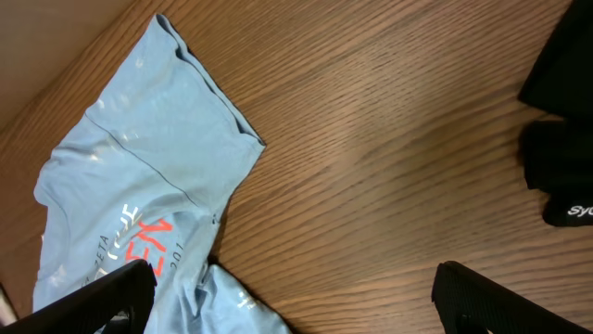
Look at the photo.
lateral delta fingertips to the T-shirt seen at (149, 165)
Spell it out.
left by eighteen centimetres
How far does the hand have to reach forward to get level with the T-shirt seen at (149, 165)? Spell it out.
twenty-six centimetres
